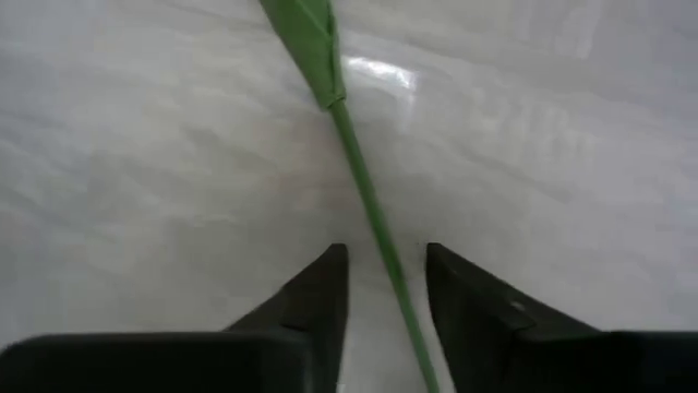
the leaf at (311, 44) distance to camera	8.8 centimeters
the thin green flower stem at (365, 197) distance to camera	9.3 centimeters
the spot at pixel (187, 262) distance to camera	9.5 centimeters
